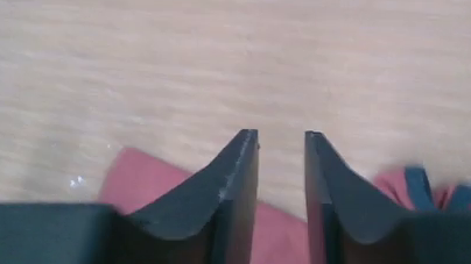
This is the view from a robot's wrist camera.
Q: How far must the jaws travel forward to reach the level of the shirt at (150,170)? No need to be exact.
A: Around 17 centimetres
Q: What's the sideways correction so the jaws line up with the shirt at (150,170)? No need to be exact.
A: 15 centimetres left
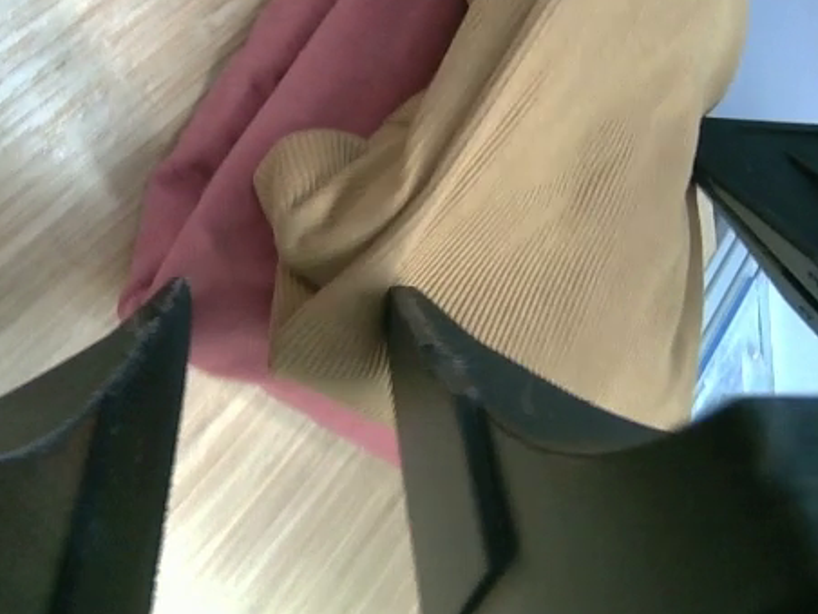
Q: How far must the jaws travel forward to reach the level of the ochre cloth at (580,133)? No need to be exact.
A: Around 4 centimetres
Q: What's the sideways correction so the jaws line up with the ochre cloth at (580,133)? No need to be exact.
A: 7 centimetres right
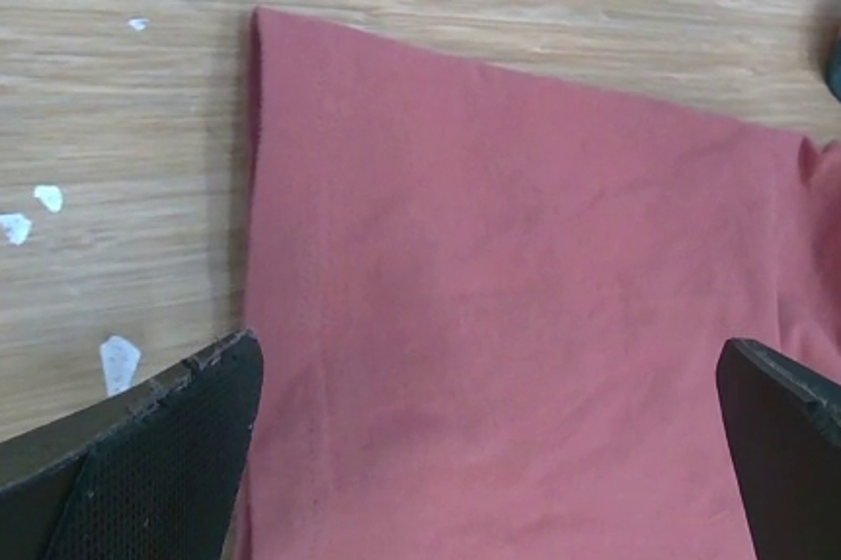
Q: How far must the jaws travel forward to reach the level of the shirt at (531,352)? No need to be exact.
A: Around 6 centimetres
Q: What's the sideways correction so the jaws line up with the shirt at (531,352)? No need to be exact.
A: 1 centimetre right
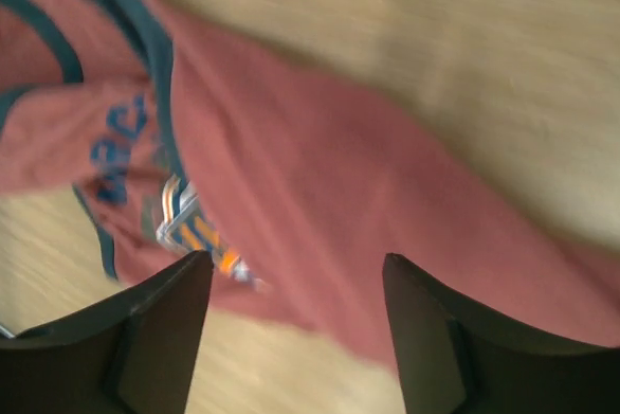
Q: How far must the jaws travel forward to reach the level of the red cloth at (322,167)? No need to be exact.
A: Around 8 centimetres
